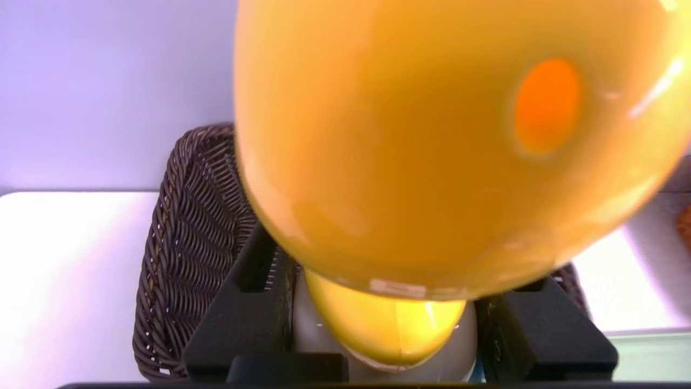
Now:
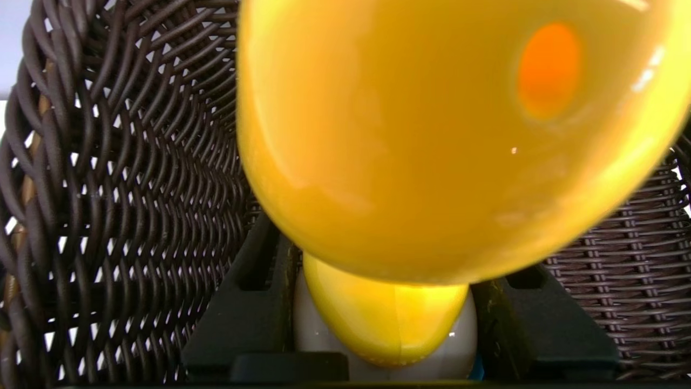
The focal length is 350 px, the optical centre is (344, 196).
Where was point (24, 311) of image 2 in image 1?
[163, 257]
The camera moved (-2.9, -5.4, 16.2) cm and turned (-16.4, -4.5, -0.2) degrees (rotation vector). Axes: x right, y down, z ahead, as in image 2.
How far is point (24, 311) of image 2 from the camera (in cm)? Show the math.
Same point in image 1: (163, 257)
Lens distortion: small
Without the rotation = (163, 257) rotated by (16.4, 4.5, 0.2) degrees = (198, 155)
Parallax in x = 198 − 24 = 174 px
Pixels from centre = 198 − 344 = -146 px
Depth = (focal length × move right − pixels from centre × move ahead) ÷ parallax = (350 × (-2.9) − (-146) × 16.2) ÷ 174 = (-1015 − (-2365.2)) ÷ 174 = 1350.2 ÷ 174 = 7.8 cm
